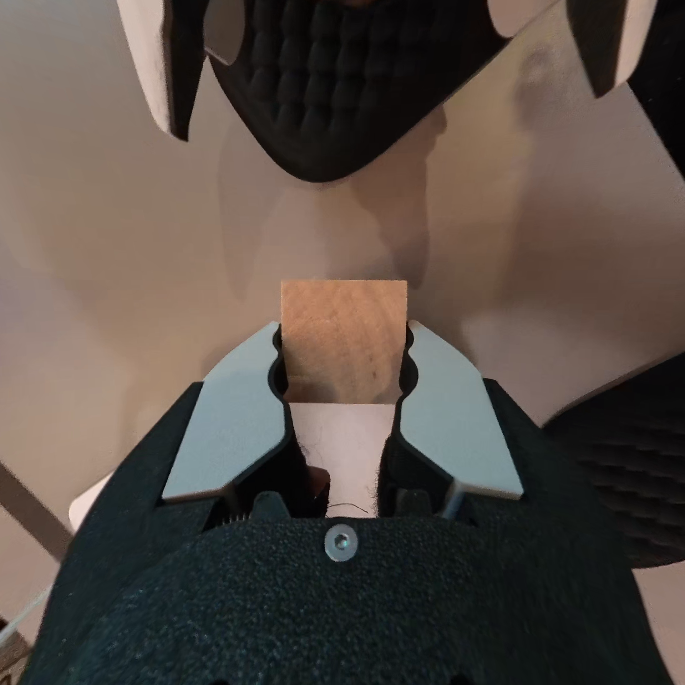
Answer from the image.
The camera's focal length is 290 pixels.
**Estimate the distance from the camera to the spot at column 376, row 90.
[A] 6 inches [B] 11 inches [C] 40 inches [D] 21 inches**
[A] 6 inches

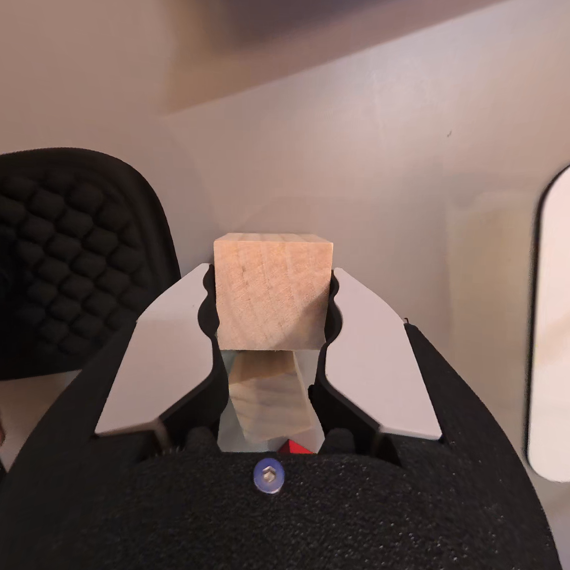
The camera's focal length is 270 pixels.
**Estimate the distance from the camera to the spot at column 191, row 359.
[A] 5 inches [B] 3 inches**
[B] 3 inches

